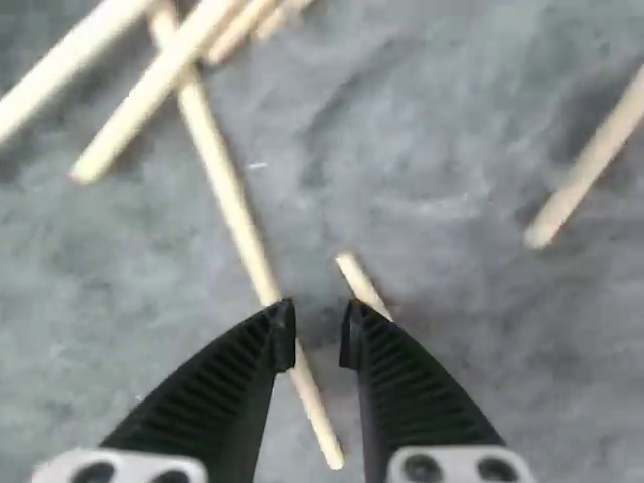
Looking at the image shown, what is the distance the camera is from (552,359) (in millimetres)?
136

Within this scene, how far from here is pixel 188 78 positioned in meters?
0.097

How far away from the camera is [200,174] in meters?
0.108

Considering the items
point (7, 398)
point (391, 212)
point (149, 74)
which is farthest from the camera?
point (7, 398)

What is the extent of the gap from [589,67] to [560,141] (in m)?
0.017

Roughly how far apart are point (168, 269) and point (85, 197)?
0.026 metres

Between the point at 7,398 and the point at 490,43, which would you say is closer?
the point at 490,43

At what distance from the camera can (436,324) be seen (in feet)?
0.426

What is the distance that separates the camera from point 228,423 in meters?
0.086

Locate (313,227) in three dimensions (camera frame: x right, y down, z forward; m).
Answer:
(-0.005, -0.004, 0.115)

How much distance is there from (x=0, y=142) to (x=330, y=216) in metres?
0.076

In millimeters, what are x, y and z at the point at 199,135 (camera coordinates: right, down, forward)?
(-30, -24, 102)

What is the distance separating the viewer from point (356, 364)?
0.363 feet

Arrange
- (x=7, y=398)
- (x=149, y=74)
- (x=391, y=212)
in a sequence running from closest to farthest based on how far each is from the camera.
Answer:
(x=149, y=74), (x=391, y=212), (x=7, y=398)

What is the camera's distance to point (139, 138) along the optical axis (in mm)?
104

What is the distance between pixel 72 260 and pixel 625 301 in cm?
15.0

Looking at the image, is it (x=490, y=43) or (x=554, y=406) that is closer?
(x=490, y=43)

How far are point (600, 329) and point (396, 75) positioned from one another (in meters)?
0.094

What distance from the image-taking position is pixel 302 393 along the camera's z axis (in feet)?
0.452

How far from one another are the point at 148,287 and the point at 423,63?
0.290 ft

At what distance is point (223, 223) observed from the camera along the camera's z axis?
0.374 ft

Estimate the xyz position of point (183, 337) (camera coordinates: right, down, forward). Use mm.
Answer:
(-42, 27, 129)

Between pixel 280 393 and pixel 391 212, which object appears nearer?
pixel 391 212
